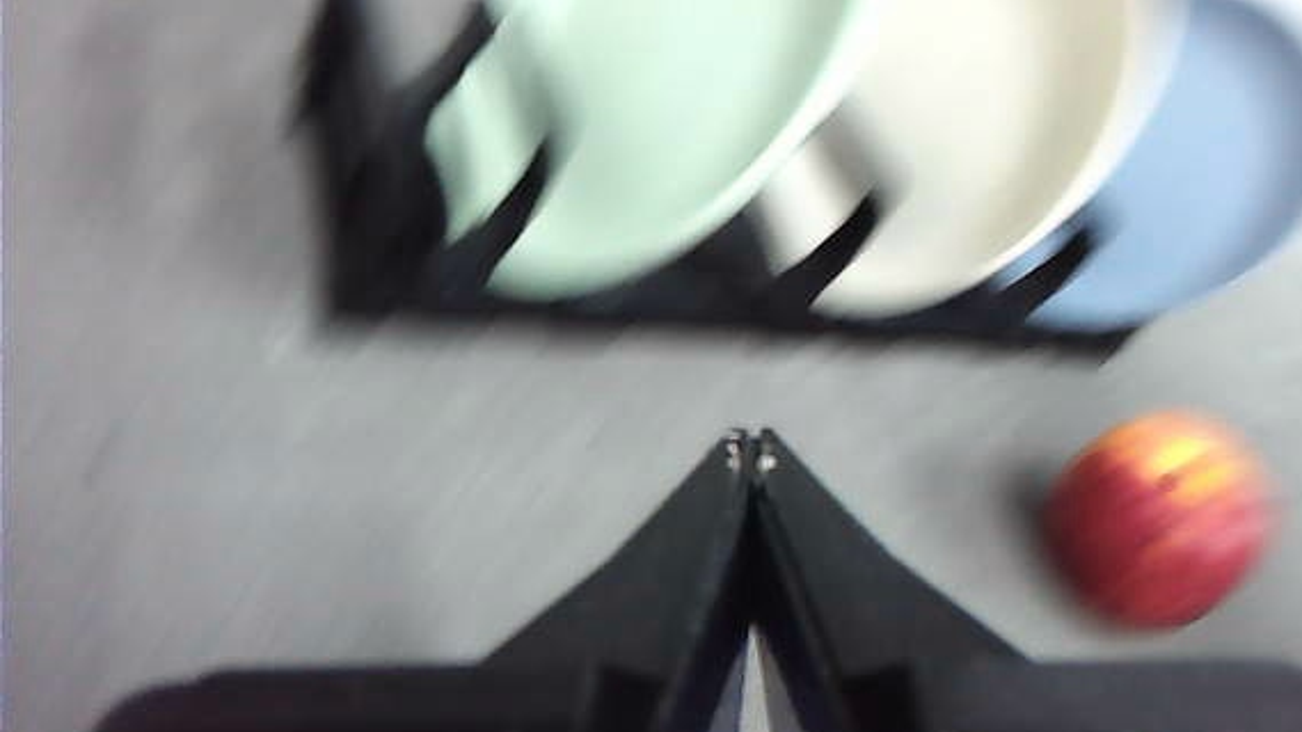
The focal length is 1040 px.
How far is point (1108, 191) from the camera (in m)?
0.50
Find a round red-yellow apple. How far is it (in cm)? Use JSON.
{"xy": [1161, 518], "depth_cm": 37.3}
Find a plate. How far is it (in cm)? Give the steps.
Location: (1223, 172)
Edge pixels: (1156, 314), (1264, 5)
Apparent size = sqrt((1264 - 1156)^2 + (314 - 5)^2) = 327 px
Actual size ≈ 15.5 cm
Depth = focal length * actual size / apparent size = 1040 * 15.5 / 327 = 49.3 cm
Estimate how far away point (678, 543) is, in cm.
9.8
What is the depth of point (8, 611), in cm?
23.7
